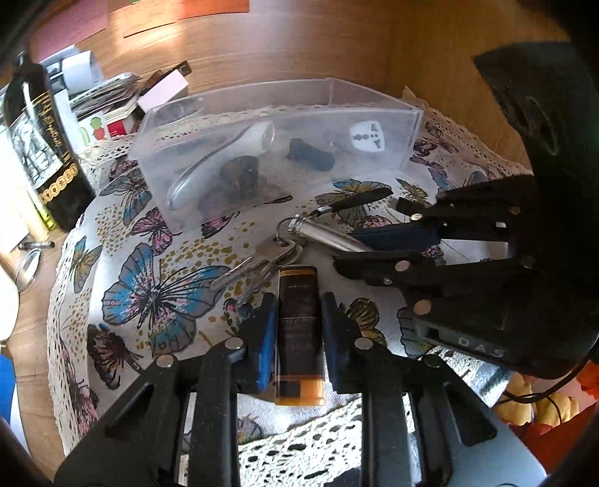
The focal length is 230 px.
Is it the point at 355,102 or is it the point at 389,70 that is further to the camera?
the point at 389,70

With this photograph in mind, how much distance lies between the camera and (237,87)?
22.5 centimetres

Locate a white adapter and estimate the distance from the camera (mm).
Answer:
(367, 137), 183 mm

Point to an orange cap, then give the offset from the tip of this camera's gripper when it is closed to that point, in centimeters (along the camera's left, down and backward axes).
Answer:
[311,392], offset (-0.6, 3.3, 4.3)

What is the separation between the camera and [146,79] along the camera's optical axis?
0.236 m

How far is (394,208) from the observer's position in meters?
0.187

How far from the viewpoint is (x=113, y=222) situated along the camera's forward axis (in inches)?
6.48

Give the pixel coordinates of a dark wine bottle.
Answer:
(41, 150)

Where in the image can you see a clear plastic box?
(404, 131)

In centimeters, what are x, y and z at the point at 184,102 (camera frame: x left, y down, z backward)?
(13.6, -16.5, -21.1)

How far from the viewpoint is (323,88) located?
0.920 ft

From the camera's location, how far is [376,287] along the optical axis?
13.6 centimetres

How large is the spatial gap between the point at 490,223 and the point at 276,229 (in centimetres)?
14.1

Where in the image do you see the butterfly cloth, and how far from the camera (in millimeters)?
[165, 285], 130 millimeters

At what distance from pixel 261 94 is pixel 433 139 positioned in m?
0.282

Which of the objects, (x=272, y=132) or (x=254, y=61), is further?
(x=254, y=61)

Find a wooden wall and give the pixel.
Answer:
[431,56]

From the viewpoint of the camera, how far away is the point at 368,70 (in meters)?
0.386

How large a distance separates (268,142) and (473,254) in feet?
0.613

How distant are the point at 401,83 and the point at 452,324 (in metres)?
0.511

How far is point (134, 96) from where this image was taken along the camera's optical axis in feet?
0.643

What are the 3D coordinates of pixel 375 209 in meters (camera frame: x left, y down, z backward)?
(-0.063, -0.027, -0.184)

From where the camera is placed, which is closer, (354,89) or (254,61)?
(354,89)
